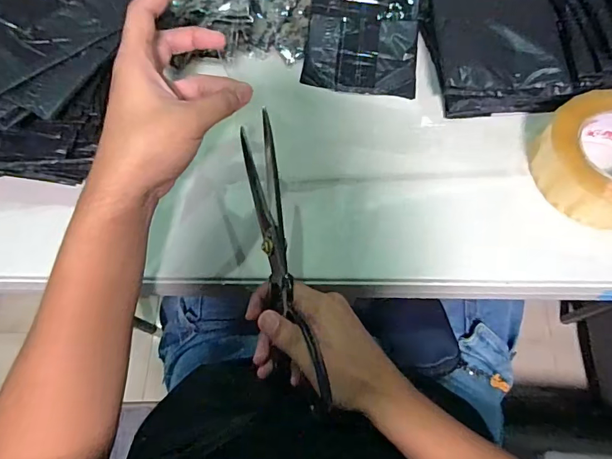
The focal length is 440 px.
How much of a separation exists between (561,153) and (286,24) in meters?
0.337

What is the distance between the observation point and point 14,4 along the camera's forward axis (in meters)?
0.401

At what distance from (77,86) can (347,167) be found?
0.886 ft

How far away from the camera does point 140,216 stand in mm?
316

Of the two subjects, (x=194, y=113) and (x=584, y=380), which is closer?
(x=194, y=113)

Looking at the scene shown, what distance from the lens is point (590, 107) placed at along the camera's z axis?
1.374ft

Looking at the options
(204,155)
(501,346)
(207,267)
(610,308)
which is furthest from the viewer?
(610,308)

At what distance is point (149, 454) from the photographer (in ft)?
1.392

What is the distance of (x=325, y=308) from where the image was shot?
0.371 metres

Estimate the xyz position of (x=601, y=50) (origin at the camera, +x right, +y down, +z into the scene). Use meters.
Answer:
(0.292, -0.177, 0.423)

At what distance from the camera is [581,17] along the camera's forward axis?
446 millimetres

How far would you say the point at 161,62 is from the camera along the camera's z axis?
0.345 metres

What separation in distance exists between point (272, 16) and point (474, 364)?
0.481m

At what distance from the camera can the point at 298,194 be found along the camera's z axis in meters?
0.454

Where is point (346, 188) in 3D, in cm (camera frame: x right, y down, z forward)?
(4.2, -4.3, 45.8)

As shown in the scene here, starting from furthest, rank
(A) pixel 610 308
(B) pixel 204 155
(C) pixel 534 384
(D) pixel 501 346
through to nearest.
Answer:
(C) pixel 534 384 > (A) pixel 610 308 > (D) pixel 501 346 > (B) pixel 204 155

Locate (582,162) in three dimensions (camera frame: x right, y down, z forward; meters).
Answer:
(0.256, -0.062, 0.401)

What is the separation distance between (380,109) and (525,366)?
91.6cm

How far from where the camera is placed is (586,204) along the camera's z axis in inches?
16.11

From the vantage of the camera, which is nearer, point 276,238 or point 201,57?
point 276,238

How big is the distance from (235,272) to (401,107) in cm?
26.5

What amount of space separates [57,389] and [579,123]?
1.645 ft

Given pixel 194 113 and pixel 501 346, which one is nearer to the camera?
pixel 194 113
